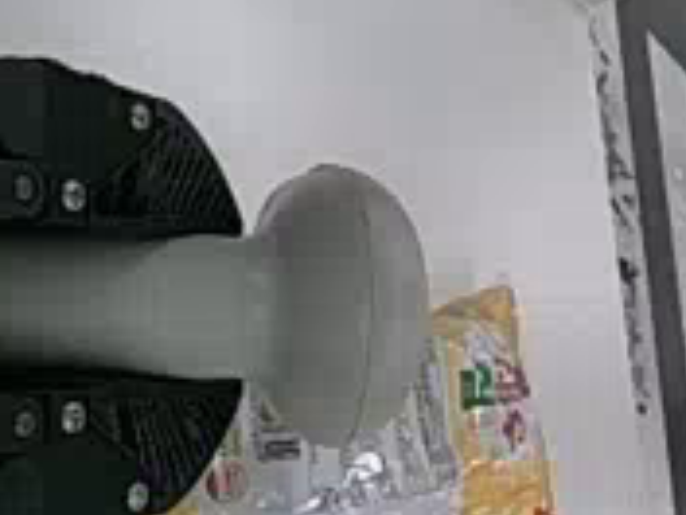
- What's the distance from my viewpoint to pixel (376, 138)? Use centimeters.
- 47 cm.
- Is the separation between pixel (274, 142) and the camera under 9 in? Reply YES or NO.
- NO.
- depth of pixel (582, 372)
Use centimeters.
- 60 cm.
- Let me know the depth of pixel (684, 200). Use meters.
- 3.34 m.
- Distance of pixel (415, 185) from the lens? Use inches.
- 19 in.
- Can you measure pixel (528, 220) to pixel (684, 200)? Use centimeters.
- 305 cm.
